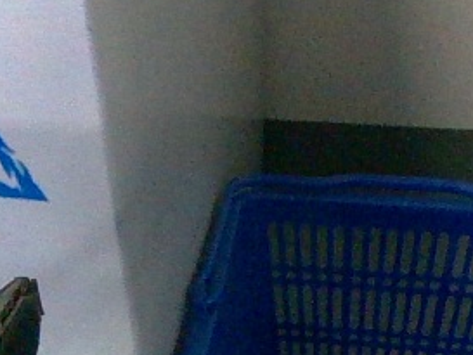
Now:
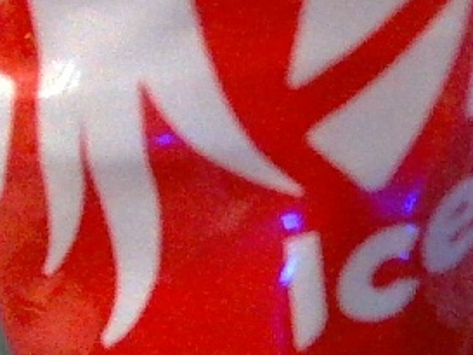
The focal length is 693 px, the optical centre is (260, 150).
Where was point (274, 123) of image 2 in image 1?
out of view
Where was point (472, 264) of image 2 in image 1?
moved
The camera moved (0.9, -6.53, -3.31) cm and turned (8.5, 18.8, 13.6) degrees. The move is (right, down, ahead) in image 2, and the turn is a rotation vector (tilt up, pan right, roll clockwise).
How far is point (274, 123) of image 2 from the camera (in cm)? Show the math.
In image 1: out of view, so can't triangulate
Estimated depth ~ 5.5 cm
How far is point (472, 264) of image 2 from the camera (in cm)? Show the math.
In image 1: it moved, so can't triangulate
Estimated depth ~ 6.0 cm
